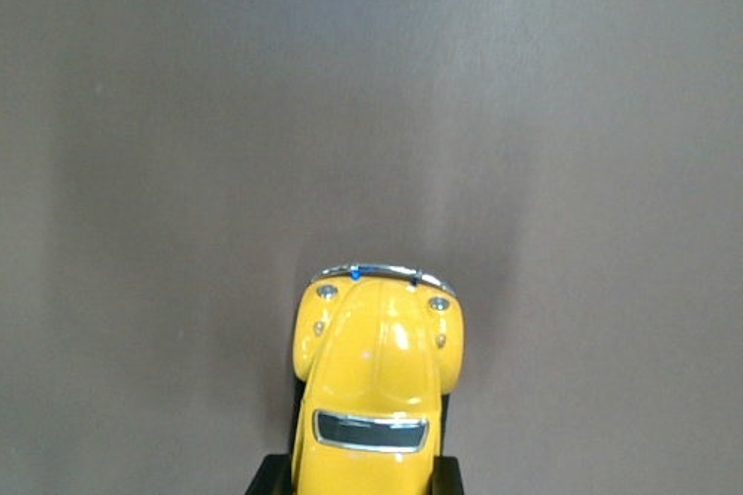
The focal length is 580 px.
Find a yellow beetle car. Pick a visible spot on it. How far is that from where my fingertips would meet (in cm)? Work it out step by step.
Where the fingertips would meet: pixel (364, 489), depth: about 16.4 cm
Yellow beetle car: pixel (375, 442), depth: about 13.5 cm
Forward = object depth - fingertip depth = 13.5 - 16.4 = -2.9 cm
Right of the fingertips: about 0.4 cm
Down from the fingertips: about -2.2 cm
Straight-line distance = sqrt(forward^2 + right^2 + down^2) = sqrt((-2.9)^2 + 0.4^2 + (-2.2)^2) = 3.7 cm
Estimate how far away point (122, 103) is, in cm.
16.0
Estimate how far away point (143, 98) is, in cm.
16.1
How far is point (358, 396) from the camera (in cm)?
13.8
